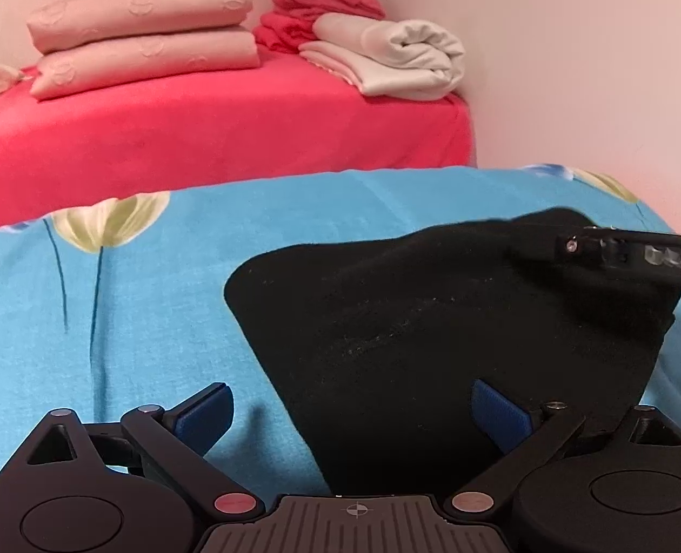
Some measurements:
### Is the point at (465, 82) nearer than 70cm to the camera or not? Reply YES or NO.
NO

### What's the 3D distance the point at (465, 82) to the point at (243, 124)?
Straight-line distance, the point at (465, 82) to the point at (243, 124): 565mm.

